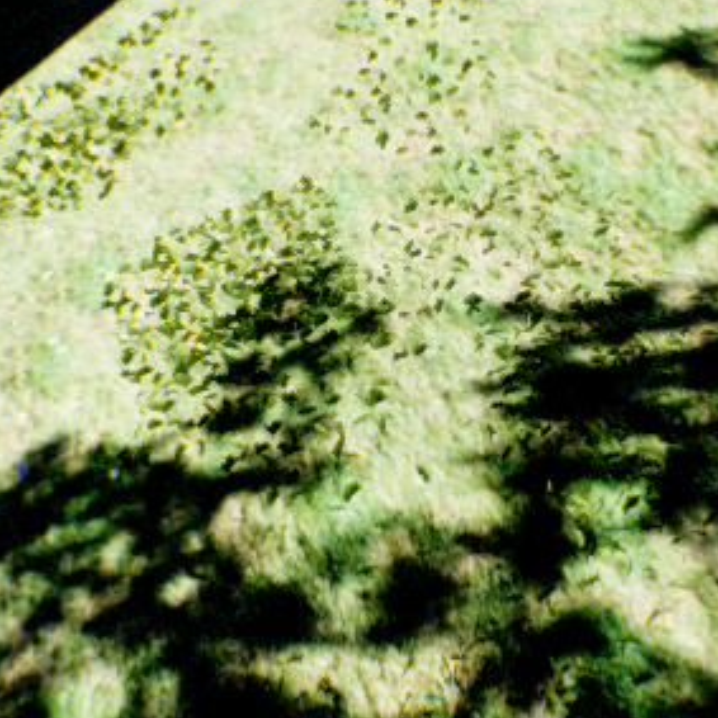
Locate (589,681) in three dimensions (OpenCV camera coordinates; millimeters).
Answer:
(1083, 1484, 3841)

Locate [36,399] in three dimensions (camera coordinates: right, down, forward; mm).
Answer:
(-2110, 246, 5583)

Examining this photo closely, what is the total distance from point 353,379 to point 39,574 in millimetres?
2030

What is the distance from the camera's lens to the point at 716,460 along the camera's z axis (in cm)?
420

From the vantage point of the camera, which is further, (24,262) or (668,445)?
(24,262)

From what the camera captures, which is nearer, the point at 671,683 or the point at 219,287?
the point at 671,683

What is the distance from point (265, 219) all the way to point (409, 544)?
266 cm

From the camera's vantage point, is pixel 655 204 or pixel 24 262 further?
pixel 24 262

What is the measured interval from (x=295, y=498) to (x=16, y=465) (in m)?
1.96

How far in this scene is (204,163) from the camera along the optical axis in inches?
259

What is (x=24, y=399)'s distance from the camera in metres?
5.62

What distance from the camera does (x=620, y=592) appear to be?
403 centimetres

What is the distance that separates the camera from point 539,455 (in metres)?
4.51

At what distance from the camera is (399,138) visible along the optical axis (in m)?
5.92

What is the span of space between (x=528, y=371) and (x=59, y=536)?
2.84 meters

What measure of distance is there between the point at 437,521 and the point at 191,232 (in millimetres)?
2951

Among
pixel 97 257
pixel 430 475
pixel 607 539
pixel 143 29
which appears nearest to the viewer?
pixel 607 539

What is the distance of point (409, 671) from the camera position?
13.3 feet

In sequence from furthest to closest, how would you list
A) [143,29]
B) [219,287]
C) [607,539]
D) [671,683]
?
[143,29], [219,287], [607,539], [671,683]

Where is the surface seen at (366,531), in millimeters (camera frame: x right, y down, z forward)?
(53, 887, 4342)

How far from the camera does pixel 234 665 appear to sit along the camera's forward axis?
4.10 meters

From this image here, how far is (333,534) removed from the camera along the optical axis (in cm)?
435

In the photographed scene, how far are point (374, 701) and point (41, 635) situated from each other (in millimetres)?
1827
